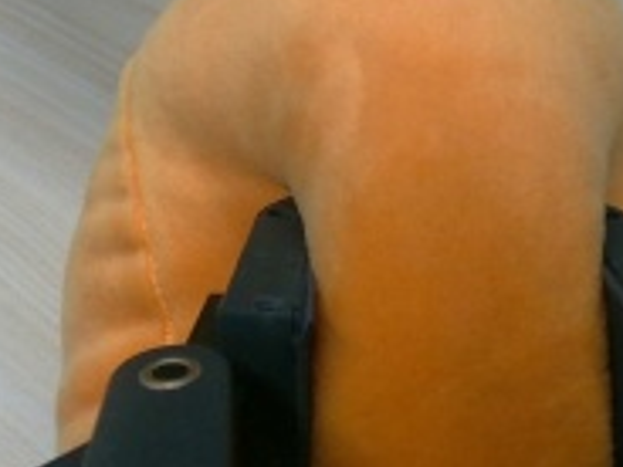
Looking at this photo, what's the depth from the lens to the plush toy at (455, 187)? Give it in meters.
Roughly 0.074m.
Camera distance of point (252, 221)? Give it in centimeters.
Roughly 9.7cm from the viewpoint.
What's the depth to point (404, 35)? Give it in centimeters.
I'd say 7.7cm.
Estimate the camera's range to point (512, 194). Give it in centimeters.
The camera is 7.4cm from point (512, 194).
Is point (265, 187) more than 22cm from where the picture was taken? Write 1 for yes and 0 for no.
0
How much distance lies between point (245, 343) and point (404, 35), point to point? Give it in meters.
Straight line: 0.036m.
